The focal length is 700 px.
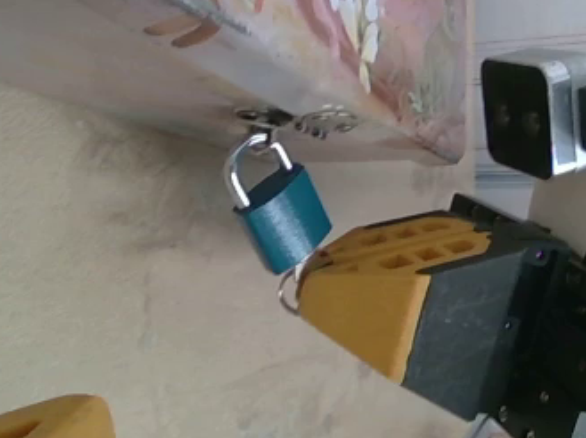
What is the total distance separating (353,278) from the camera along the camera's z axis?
0.692 feet

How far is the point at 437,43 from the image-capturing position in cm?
24.8

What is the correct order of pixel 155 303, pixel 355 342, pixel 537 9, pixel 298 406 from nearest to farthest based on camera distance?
pixel 355 342, pixel 155 303, pixel 298 406, pixel 537 9

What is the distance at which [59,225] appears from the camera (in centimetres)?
20.5

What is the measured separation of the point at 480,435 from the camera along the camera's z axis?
73.0cm

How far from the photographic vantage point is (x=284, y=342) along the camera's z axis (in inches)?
13.05

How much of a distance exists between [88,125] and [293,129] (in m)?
0.06

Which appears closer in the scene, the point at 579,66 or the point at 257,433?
the point at 579,66

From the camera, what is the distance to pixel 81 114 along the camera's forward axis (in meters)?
0.21

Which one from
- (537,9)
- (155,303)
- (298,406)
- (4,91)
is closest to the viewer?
(4,91)

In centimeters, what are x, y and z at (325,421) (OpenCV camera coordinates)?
(1.8, 10.6, 37.4)

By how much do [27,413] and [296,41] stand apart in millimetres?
94

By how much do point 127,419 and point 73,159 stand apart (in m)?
0.09

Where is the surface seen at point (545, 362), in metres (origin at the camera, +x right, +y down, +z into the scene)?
(0.082, 0.046, 0.223)

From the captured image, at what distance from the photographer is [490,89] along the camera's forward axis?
0.830ft

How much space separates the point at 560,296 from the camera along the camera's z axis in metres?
0.23

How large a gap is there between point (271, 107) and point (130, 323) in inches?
3.84

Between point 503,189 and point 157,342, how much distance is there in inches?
23.23

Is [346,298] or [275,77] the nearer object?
[275,77]

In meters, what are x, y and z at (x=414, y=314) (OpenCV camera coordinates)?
(0.036, 0.028, 0.204)

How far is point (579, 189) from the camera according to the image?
0.24 metres

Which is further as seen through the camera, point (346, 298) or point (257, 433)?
point (257, 433)

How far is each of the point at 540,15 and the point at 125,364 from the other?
659 mm
